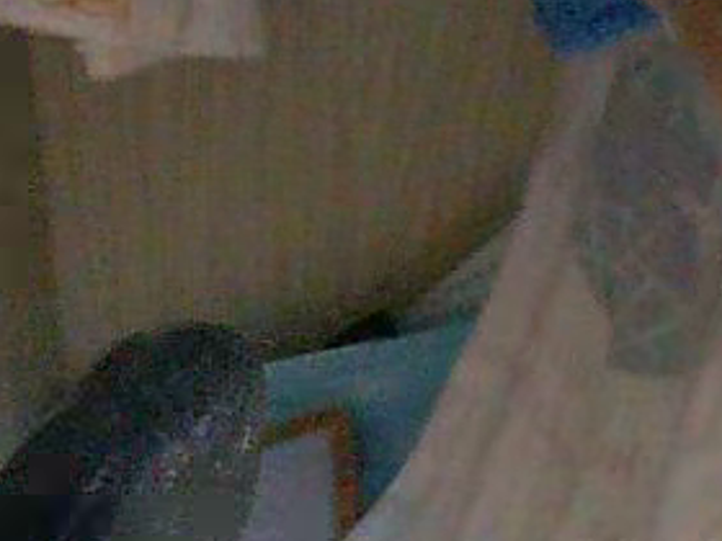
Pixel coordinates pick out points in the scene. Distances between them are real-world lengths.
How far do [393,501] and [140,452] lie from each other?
1.572 feet

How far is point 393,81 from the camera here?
1.902 feet

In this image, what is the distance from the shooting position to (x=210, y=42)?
418mm

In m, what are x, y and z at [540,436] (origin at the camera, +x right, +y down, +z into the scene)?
(0.079, 0.074, 0.456)

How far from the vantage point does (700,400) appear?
30.7cm

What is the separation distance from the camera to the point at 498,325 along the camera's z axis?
1.614 feet

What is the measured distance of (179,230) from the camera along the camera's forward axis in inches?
24.08

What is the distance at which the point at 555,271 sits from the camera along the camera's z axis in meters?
0.450

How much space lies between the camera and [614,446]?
0.402 meters

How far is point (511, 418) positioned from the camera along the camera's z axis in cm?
48.0

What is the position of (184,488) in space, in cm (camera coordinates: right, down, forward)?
(-1.3, 1.6, 8.1)

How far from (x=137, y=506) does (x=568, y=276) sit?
383mm

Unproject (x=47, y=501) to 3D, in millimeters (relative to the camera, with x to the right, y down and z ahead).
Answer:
(-20, 15, 71)

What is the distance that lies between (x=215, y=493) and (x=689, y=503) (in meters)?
0.246

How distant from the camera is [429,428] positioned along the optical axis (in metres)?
0.542
